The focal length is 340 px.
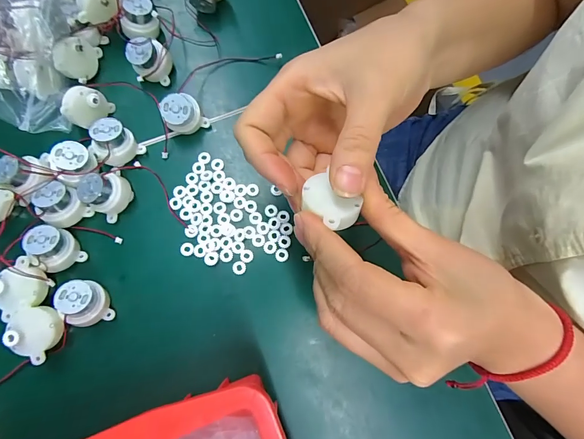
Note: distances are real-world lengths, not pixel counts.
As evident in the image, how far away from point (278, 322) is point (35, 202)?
202mm

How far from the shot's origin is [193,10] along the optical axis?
312mm

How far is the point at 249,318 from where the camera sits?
269 mm

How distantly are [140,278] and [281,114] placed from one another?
175 millimetres

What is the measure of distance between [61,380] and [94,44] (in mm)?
274

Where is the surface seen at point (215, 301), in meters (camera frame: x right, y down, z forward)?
(-0.061, 0.065, 0.269)

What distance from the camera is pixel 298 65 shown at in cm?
18.5

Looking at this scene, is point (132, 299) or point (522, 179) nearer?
point (522, 179)

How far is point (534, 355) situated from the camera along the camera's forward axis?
7.35 inches

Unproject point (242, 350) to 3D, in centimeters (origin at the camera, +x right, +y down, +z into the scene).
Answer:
(-3.8, 10.2, 26.3)

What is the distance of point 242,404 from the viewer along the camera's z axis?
6.92 inches

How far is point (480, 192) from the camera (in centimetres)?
29.5

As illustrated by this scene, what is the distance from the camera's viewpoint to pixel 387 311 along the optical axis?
0.146 m

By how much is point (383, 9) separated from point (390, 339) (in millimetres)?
1060

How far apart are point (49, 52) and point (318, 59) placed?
0.736 ft

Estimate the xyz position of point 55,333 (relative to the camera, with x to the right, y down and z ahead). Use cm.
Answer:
(-16.6, 8.0, 23.8)

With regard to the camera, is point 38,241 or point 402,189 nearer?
point 38,241

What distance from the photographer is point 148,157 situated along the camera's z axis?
0.949 ft

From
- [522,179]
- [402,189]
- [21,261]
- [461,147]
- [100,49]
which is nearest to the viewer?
[522,179]

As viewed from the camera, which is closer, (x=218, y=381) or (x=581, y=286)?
(x=581, y=286)

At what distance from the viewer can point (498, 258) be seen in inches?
10.88

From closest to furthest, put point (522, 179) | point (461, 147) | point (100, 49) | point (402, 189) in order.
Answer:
1. point (522, 179)
2. point (100, 49)
3. point (461, 147)
4. point (402, 189)

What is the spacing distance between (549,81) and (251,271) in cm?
24.1
